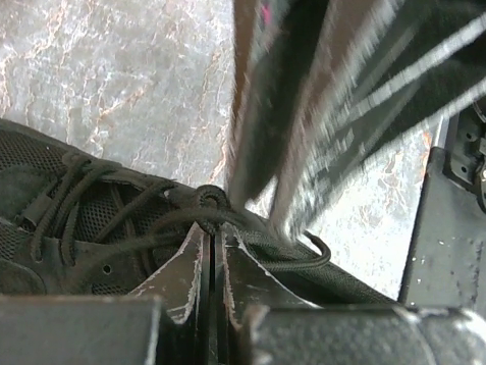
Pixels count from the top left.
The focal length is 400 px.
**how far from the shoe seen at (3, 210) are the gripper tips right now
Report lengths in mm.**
90 mm.

